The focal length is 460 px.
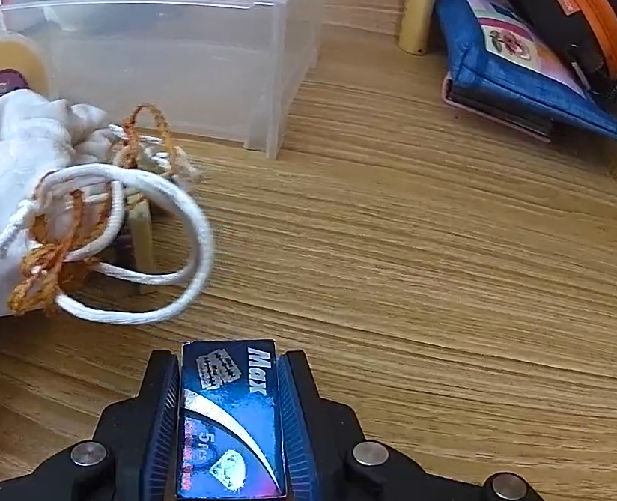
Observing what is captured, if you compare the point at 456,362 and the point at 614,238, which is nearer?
the point at 456,362

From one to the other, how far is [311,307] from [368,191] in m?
0.077

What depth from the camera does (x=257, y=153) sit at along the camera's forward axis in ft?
0.742

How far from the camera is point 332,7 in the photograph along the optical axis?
16.13 inches

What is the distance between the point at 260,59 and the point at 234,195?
62mm

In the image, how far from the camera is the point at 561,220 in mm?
220

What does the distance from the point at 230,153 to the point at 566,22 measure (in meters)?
0.229

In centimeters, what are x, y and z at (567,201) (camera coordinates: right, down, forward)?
(15.0, -2.7, 23.6)

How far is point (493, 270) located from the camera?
0.184m

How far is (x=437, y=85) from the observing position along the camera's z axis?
0.335 meters

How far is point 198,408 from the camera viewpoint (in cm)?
10.6

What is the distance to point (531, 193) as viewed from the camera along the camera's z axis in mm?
235

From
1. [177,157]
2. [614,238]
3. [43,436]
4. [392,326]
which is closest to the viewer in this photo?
[43,436]

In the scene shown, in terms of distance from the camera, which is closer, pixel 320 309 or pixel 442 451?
pixel 442 451

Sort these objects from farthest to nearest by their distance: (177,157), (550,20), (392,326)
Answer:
(550,20) > (392,326) > (177,157)

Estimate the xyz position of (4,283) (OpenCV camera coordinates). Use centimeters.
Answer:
(-6.9, 0.8, 9.0)

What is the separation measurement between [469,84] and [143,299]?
216mm

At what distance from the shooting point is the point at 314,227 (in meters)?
0.189

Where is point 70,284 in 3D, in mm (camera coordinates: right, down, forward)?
(-53, 8, 94)

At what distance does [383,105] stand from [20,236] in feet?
0.814

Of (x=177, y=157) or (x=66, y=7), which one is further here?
(x=66, y=7)

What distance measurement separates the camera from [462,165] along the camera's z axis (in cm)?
24.5

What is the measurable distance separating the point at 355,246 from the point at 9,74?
179mm
